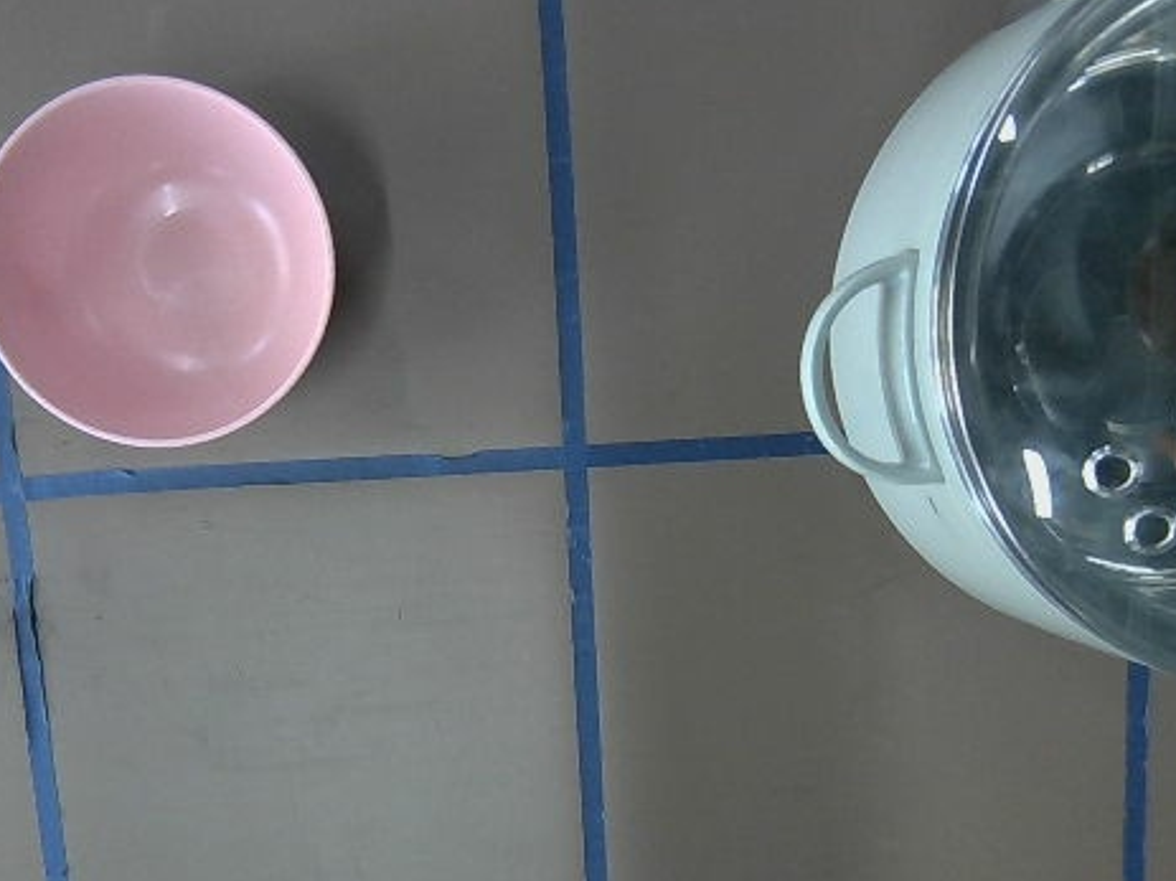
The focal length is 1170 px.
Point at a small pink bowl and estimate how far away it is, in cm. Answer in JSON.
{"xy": [151, 257], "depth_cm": 47.4}
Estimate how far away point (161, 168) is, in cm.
46.2
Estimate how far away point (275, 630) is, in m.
0.506
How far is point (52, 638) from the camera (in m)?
0.506
